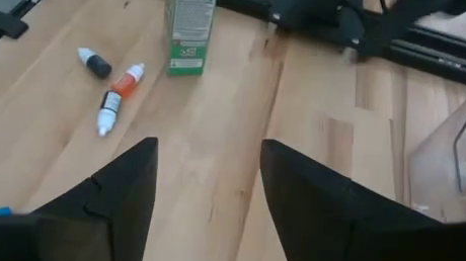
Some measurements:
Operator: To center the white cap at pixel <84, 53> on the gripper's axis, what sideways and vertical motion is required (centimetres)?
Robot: 12.7 left and 3.4 down
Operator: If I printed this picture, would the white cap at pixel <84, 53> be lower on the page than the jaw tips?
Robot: no
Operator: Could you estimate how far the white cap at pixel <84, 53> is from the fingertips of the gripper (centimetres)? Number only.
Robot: 30.5
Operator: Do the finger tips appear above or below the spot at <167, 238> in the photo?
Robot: above
